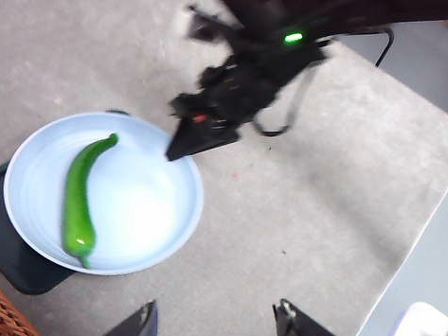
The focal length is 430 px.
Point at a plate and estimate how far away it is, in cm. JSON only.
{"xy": [145, 198], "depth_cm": 53.9}
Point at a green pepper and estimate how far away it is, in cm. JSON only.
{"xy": [77, 232], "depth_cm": 46.2}
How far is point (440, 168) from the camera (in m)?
0.725
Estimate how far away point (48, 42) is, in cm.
67.2
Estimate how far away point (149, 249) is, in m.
0.499
